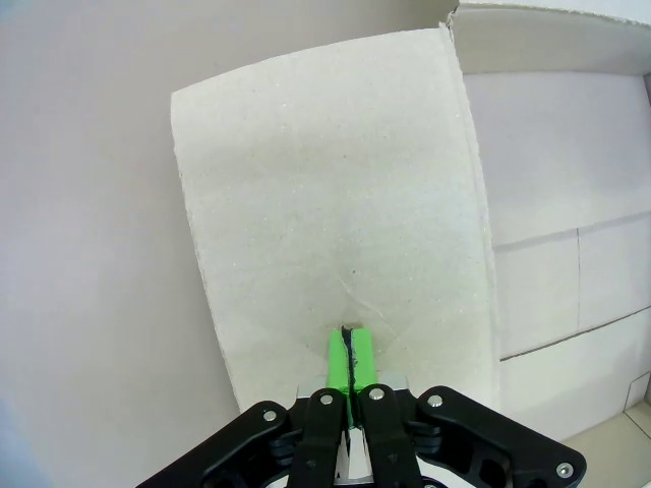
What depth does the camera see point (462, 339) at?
14.9 centimeters

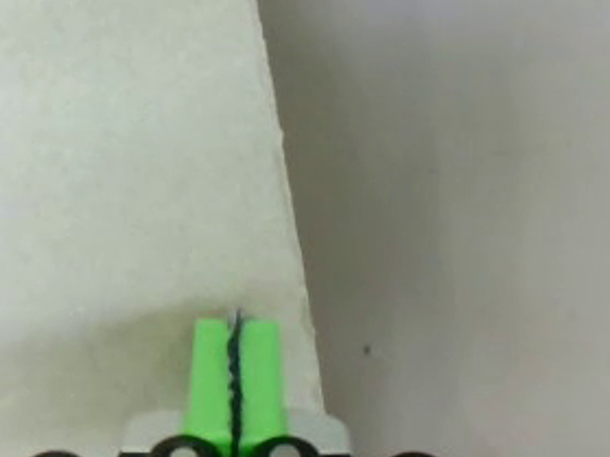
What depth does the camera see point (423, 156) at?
21.6 centimeters

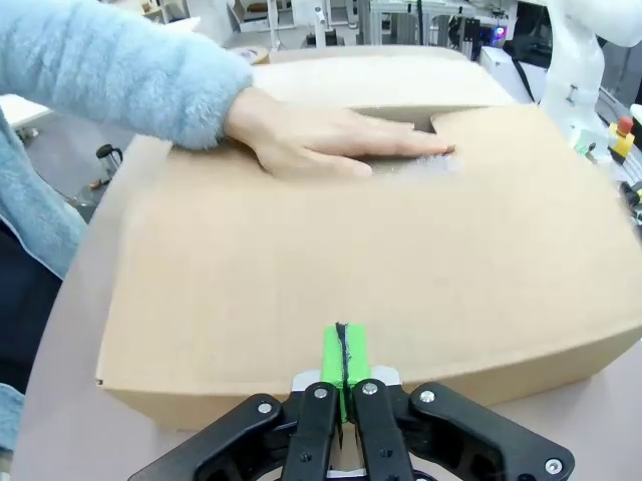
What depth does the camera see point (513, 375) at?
17.3 centimeters

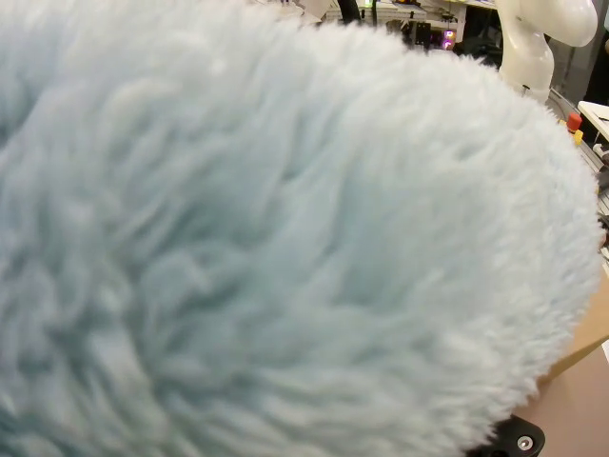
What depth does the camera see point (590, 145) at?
70.7 centimeters

